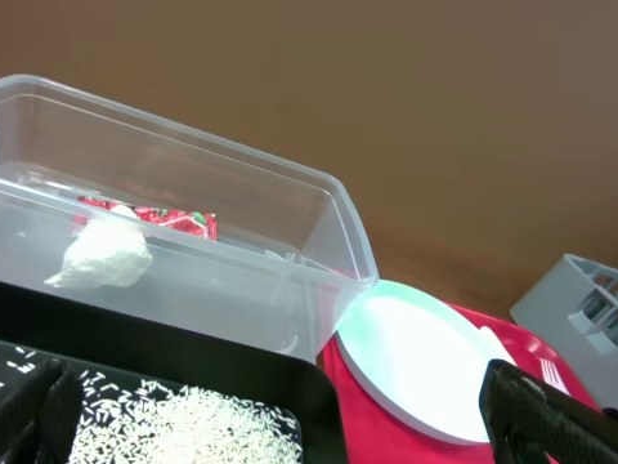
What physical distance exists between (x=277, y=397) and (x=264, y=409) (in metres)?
0.01

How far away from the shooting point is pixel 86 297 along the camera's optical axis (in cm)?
26.2

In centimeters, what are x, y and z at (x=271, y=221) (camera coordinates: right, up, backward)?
(-4.1, 1.2, -44.1)

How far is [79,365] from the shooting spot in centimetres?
25.6

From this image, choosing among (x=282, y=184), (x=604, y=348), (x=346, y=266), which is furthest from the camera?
(x=604, y=348)

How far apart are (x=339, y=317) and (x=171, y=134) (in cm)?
23.2

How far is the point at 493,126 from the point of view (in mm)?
606

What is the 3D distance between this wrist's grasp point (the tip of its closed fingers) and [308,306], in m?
0.19

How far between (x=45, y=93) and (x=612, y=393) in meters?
0.61

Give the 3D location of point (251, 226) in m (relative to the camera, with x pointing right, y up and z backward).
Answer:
(-0.061, 0.006, -0.443)

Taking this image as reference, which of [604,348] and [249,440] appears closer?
[249,440]

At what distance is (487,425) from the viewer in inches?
3.78

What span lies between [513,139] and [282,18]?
36.6 cm

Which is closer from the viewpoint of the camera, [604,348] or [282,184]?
[282,184]

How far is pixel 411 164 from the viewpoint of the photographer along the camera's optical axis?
62.4cm

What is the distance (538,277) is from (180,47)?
0.68m

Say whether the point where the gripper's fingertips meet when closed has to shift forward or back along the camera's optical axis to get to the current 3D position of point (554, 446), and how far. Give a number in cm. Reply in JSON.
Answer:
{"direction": "back", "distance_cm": 2.2}

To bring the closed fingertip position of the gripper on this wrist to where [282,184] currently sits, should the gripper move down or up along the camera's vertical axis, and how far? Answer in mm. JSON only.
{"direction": "up", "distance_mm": 81}

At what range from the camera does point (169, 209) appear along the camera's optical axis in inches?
16.61

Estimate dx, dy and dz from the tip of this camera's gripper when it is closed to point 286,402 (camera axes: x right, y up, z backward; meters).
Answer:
(-0.009, -0.086, -0.198)

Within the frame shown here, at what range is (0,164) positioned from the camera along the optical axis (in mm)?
341

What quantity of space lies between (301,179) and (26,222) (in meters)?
0.25

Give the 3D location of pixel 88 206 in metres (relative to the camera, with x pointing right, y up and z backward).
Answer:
(-0.126, 0.014, -0.230)

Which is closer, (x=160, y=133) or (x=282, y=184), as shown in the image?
(x=160, y=133)

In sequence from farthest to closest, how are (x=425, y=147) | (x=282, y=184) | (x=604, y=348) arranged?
(x=425, y=147), (x=604, y=348), (x=282, y=184)

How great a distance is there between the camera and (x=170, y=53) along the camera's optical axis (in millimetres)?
520

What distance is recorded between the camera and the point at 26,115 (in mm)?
354
